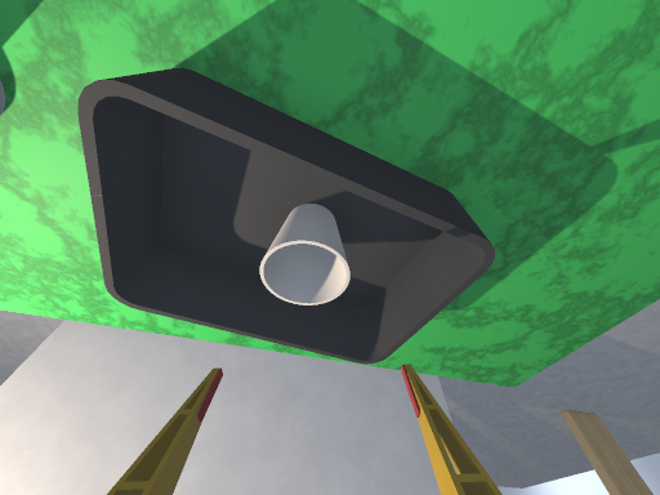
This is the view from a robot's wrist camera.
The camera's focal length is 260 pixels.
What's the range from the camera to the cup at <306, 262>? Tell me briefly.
The depth is 272mm.
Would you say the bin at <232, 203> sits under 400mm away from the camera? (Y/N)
Y.
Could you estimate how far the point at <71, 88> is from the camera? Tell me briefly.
204mm, roughly.
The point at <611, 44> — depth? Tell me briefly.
Somewhere near 183mm.
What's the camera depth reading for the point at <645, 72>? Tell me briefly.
Looks like 193mm.
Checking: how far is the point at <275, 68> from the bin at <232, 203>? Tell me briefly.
The distance is about 127mm.
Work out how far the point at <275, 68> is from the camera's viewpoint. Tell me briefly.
195mm.
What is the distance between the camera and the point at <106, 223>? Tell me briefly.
188mm.
